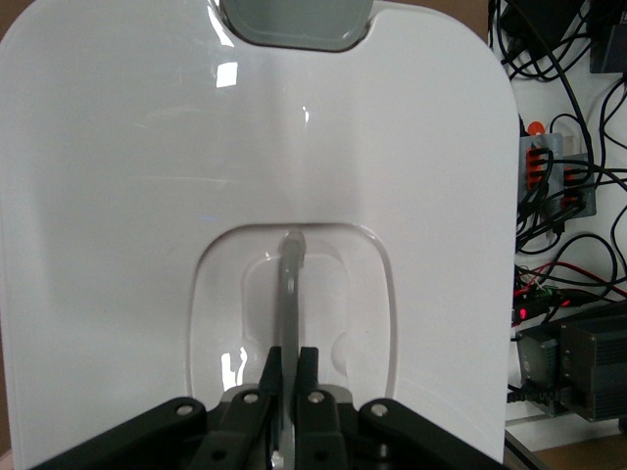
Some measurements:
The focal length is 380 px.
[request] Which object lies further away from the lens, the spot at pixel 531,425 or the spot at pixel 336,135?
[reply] spot at pixel 531,425
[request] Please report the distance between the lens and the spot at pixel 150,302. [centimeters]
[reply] 16
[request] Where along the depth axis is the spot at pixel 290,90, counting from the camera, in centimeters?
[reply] 16
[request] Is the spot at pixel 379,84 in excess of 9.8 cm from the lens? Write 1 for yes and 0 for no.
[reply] 1
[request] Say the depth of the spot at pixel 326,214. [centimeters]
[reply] 17
